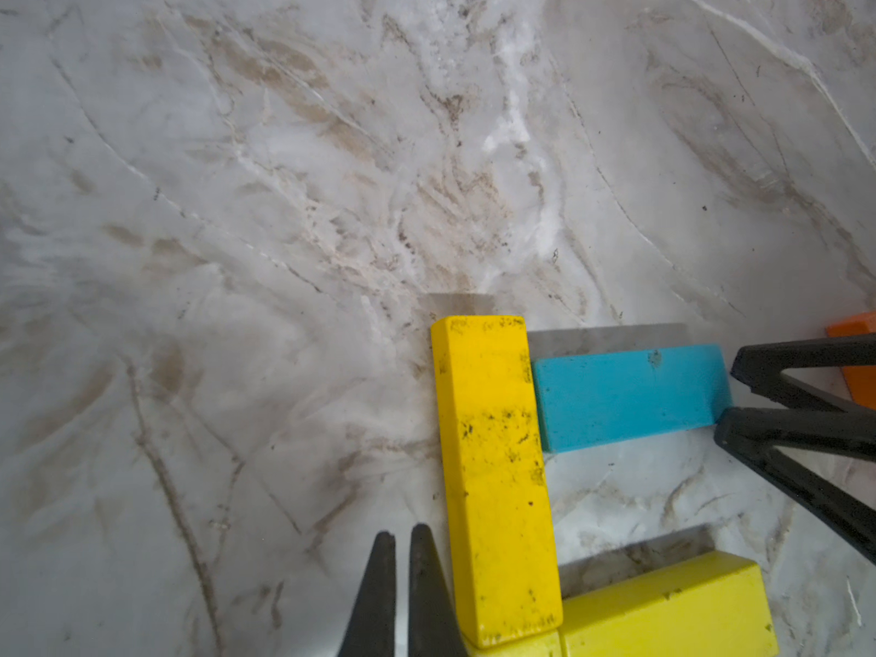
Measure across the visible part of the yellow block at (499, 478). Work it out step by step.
Real span ≈ 3.2 cm
Opposite edges: (445, 484), (544, 474)
Apparent span = sqrt((544 - 445)^2 + (484 - 474)^2) = 100 px
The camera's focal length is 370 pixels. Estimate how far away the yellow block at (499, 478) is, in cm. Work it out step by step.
Depth = focal length * real span / apparent span = 370 * 3.2 / 100 = 11.8 cm
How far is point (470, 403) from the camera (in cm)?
11.5
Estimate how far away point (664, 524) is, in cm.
14.5
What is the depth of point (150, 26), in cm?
12.2
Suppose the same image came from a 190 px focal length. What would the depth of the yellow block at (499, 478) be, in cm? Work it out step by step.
Depth = focal length * real span / apparent span = 190 * 3.2 / 100 = 6.1 cm
